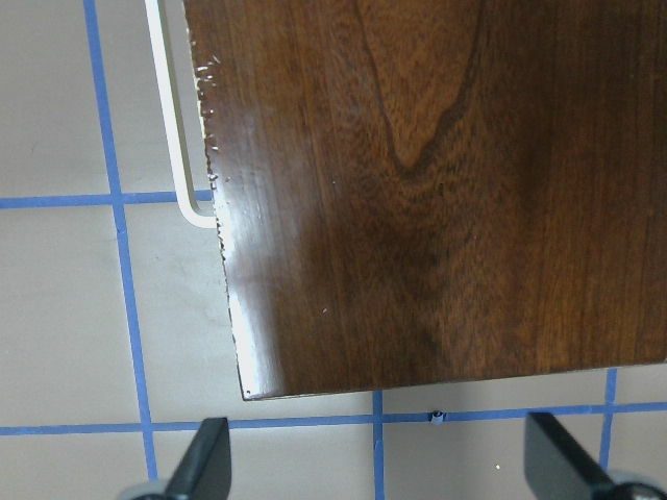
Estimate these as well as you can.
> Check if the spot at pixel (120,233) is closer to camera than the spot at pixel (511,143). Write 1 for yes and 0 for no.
0
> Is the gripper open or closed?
The gripper is open, with its two dark fingers wide apart.
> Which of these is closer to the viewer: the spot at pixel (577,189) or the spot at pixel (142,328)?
the spot at pixel (577,189)
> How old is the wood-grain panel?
The photo can't show how old the panel is, so I can't tell.
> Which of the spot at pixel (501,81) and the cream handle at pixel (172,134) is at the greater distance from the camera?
the cream handle at pixel (172,134)
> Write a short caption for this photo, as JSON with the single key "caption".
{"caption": "A glossy brown wood-grain panel with a chipped edge above a pale tiled surface with blue lines"}
